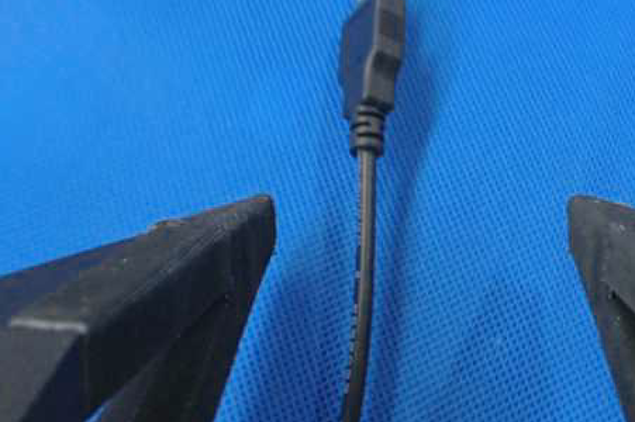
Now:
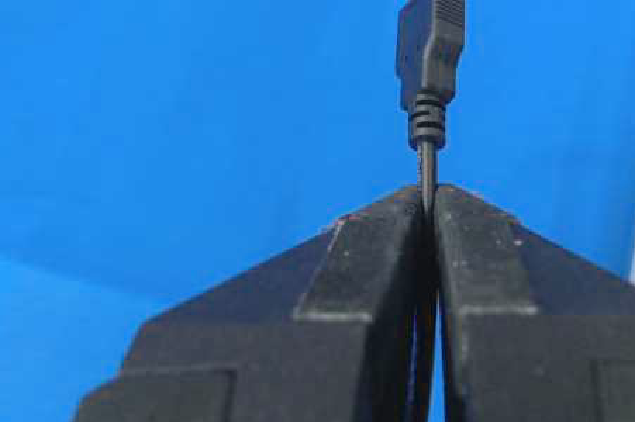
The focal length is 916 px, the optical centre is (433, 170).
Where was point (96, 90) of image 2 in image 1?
hidden
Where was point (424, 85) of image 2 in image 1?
moved
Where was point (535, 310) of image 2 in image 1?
on the gripper
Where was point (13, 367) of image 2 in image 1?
out of view
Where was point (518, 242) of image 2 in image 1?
on the gripper
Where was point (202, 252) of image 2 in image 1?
out of view
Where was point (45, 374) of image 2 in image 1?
out of view
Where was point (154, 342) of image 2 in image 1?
on the gripper
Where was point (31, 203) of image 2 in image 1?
out of view
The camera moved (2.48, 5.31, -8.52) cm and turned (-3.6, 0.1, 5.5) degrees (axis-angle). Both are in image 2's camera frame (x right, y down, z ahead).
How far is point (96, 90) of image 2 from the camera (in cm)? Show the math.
In image 1: hidden, so can't triangulate
Estimated depth ≈ 24.6 cm
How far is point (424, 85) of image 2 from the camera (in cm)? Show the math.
In image 1: it moved, so can't triangulate
Estimated depth ≈ 14.7 cm
